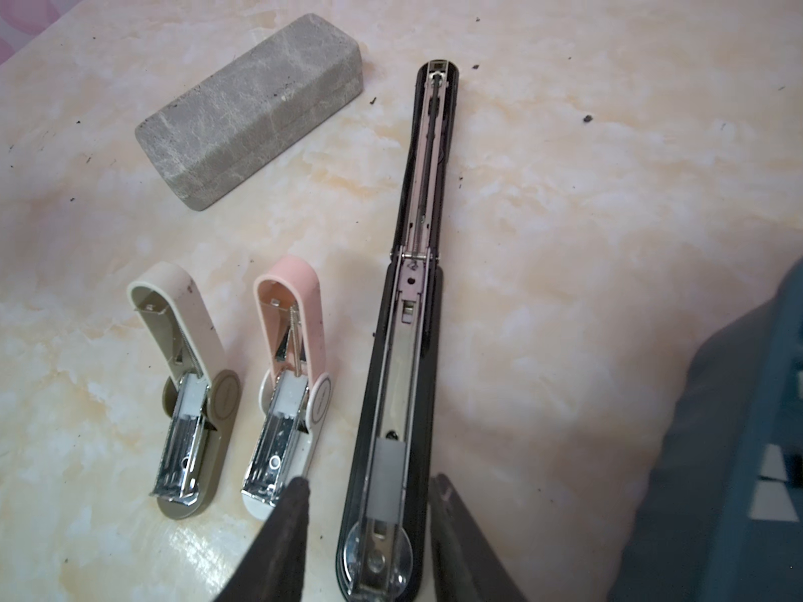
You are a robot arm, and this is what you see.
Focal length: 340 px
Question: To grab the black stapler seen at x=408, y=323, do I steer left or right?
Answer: right

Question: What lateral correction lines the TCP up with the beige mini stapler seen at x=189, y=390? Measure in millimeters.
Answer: 85 to the left

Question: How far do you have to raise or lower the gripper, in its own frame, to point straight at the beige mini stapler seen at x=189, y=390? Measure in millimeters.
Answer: 25 down

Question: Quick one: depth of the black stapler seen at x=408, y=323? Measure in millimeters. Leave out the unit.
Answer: 157

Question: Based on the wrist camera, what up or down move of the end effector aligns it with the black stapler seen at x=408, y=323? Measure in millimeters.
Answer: 8 up

